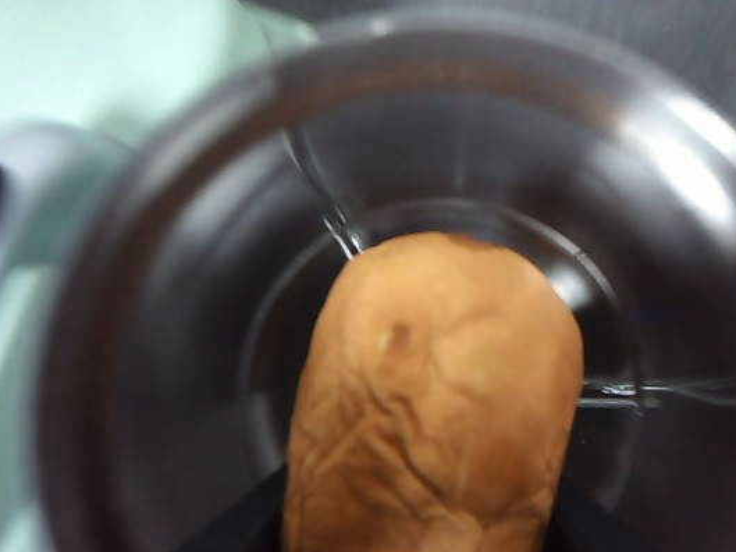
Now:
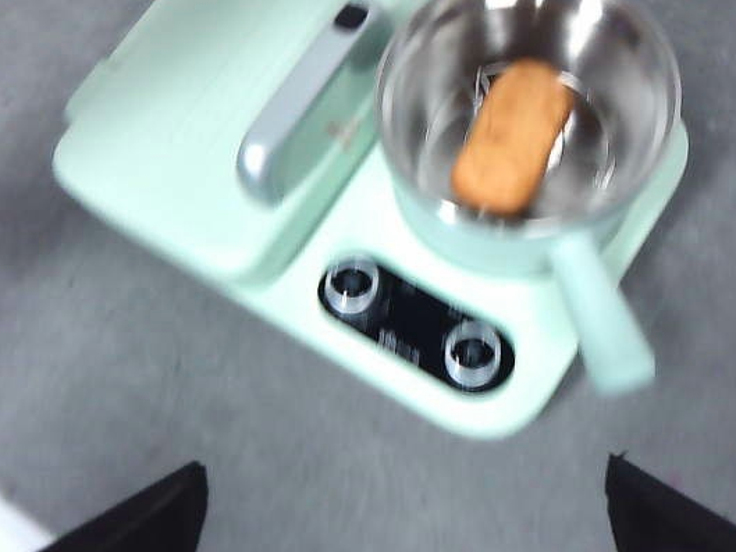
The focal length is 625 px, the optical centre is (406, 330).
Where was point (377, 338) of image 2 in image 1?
out of view
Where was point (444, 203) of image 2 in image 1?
out of view
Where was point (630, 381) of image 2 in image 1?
out of view
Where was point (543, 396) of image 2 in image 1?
out of view
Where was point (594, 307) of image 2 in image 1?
out of view
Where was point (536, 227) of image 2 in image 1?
out of view
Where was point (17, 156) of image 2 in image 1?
out of view
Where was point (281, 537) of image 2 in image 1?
out of view
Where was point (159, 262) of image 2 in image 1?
out of view
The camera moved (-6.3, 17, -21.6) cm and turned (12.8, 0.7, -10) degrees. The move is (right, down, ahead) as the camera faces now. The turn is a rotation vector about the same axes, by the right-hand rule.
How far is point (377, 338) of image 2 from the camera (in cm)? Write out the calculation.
Same point in image 1: out of view, so can't triangulate
Depth ~ 38.9 cm
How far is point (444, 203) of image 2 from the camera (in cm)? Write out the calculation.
Same point in image 1: out of view, so can't triangulate
Depth ~ 31.2 cm
